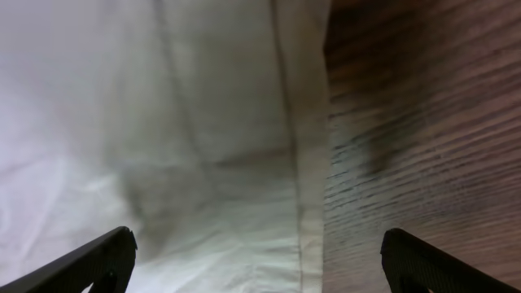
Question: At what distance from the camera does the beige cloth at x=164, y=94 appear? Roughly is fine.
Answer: ~110mm

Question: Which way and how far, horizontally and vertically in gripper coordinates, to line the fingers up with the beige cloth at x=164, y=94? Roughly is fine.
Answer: left by 39mm, up by 45mm

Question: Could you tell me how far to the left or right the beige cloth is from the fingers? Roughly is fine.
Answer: left by 39mm

